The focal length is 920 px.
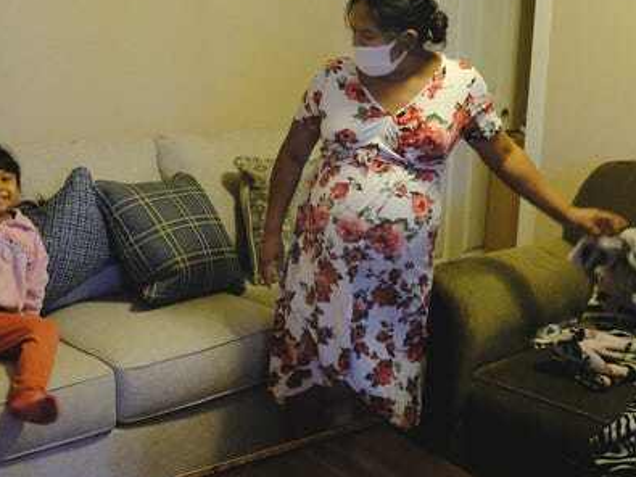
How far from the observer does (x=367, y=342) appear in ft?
7.13

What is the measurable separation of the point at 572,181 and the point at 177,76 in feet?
4.83

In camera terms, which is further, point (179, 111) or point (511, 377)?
point (179, 111)

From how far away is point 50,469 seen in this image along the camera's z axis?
2106 mm

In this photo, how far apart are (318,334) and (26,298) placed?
0.76 m

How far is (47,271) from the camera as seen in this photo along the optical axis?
7.99ft

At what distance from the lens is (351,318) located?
216 cm

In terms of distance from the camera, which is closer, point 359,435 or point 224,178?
point 359,435

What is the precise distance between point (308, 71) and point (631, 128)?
4.22 feet

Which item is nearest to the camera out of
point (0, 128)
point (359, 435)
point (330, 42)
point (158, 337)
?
point (359, 435)

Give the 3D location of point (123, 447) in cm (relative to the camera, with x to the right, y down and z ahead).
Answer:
(-48, 51, 222)

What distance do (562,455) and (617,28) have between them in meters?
1.68

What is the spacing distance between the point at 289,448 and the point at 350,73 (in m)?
0.88

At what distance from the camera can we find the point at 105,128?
3.22m

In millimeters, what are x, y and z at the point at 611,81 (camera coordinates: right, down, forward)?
(984, -528, 3207)

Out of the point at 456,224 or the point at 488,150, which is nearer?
the point at 488,150

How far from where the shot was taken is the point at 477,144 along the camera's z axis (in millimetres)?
2281

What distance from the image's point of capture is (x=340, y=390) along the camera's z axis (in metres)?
2.33

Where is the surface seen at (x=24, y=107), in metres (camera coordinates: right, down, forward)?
(-0.98, -0.44, 3.01)

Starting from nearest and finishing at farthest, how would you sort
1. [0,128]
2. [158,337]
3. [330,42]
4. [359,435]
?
[359,435]
[158,337]
[0,128]
[330,42]

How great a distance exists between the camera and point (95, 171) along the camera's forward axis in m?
2.75

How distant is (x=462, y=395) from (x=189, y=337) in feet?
2.29

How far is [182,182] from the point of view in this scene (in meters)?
2.78
